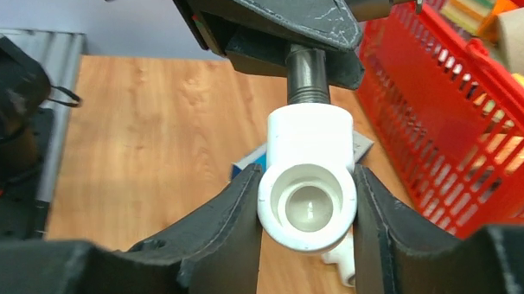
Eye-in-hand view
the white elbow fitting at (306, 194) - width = 3.1 cm
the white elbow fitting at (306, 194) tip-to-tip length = 5.5 cm
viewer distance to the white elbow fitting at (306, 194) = 13.8 cm
